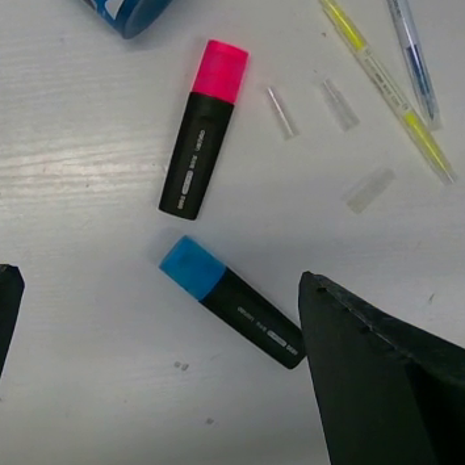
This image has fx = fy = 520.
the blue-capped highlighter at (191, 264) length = 4.1 inches
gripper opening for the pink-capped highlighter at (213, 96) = 1.0 inches
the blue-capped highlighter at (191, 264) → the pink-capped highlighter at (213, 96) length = 3.9 inches
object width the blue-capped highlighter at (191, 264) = 1.0 inches
